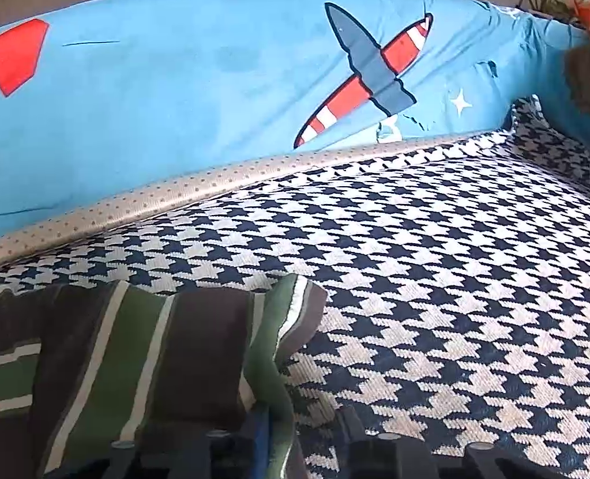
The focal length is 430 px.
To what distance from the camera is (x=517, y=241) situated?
0.27 m

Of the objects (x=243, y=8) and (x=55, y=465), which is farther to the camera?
(x=243, y=8)

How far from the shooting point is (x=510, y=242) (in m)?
0.27

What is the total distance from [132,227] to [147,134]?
78 millimetres

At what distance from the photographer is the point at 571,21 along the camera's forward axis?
1.01 meters

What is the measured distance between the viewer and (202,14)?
12.44 inches

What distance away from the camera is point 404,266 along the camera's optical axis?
9.81 inches

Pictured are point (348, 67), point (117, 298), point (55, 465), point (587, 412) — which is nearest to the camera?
point (55, 465)

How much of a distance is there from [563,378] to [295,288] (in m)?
0.14

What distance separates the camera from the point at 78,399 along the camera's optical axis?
0.17 metres

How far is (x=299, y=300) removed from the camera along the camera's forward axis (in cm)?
20.7

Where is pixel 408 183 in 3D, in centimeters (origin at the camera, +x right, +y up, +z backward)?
(9.2, 4.7, -34.2)

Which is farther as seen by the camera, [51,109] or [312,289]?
[51,109]

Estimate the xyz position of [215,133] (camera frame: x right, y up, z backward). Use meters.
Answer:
(-0.064, 0.088, -0.340)

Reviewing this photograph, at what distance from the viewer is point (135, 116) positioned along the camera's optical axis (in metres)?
0.31

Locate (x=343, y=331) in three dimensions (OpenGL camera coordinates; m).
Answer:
(0.024, -0.045, -0.208)

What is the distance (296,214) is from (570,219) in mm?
227

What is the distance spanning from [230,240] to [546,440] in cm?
21.2

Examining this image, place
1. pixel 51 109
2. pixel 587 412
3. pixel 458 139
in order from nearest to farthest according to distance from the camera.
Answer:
pixel 587 412 < pixel 51 109 < pixel 458 139

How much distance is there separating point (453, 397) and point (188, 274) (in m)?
0.16

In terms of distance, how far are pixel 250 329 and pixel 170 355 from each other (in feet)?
0.13

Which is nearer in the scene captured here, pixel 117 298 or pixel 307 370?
pixel 307 370

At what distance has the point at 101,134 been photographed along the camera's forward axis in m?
0.30
